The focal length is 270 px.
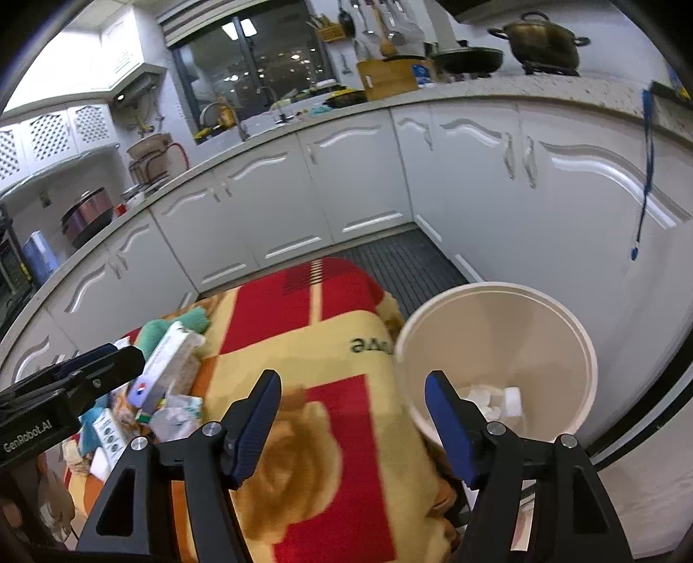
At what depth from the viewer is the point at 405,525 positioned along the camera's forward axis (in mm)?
131

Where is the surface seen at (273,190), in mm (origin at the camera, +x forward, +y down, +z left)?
(1218, -592, 379)

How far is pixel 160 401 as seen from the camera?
0.756 feet

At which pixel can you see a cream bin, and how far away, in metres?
[498,329], 0.394 metres

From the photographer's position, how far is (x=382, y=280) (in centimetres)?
119.5

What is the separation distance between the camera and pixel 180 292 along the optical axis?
4.361 feet

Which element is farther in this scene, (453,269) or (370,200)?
(370,200)

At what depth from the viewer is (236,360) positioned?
0.288m

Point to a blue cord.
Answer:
[649, 160]

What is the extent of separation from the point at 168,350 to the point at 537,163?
0.671 meters

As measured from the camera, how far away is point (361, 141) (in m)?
1.123

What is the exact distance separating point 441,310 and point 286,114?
5.386 feet

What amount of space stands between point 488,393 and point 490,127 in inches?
23.16

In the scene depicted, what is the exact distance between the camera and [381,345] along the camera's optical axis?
0.262 m

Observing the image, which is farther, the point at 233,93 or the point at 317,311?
the point at 233,93

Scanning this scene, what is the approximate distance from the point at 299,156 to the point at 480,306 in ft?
3.728

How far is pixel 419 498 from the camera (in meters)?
0.149

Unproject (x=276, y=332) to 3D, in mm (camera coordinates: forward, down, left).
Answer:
(305, 29, 85)

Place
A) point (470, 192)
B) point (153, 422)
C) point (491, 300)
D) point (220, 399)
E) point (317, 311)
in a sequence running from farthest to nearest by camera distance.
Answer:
point (470, 192) → point (491, 300) → point (317, 311) → point (220, 399) → point (153, 422)
